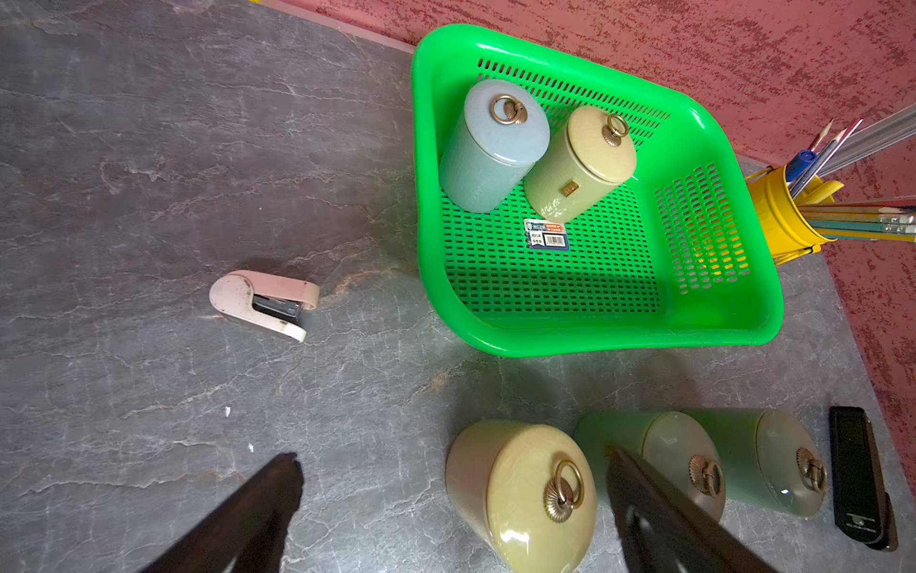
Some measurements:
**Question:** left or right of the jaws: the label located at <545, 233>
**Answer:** Right

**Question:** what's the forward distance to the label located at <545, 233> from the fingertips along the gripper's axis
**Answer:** 28.8 cm

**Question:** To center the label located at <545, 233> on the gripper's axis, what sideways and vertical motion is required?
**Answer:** Right: 10.4 cm, down: 2.8 cm

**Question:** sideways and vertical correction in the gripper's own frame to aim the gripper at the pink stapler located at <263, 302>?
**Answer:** Left: 13.9 cm, down: 2.9 cm

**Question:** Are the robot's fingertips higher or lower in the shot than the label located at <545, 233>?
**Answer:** Lower

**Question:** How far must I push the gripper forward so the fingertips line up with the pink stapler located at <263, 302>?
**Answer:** 14.1 cm

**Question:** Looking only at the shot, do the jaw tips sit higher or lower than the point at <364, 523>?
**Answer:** Higher

